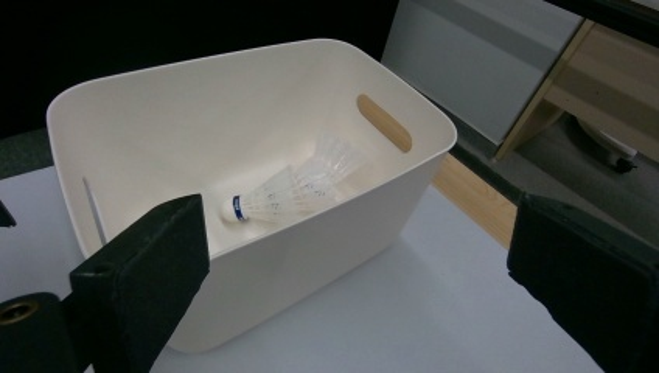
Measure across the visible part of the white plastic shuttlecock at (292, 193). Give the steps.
Actual size: about 13.0 cm
Edges: (257, 218), (355, 149)
Size in the image = sqrt((355 - 257)^2 + (218 - 149)^2) = 120 px
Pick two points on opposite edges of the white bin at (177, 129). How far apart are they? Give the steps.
Actual size: about 21.7 cm
Edges: (196, 60), (322, 285)
Size in the image = sqrt((322 - 196)^2 + (285 - 60)^2) = 258 px
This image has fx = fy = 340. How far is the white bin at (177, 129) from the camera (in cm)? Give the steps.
Distance = focal length * actual size / size in the image = 340 * 21.7 / 258 = 28.6 cm
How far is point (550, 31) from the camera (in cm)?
110.9
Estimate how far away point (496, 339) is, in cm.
30.5
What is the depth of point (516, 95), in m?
1.277
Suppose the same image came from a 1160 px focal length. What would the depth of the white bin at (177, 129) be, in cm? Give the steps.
Distance = focal length * actual size / size in the image = 1160 * 21.7 / 258 = 97.6 cm
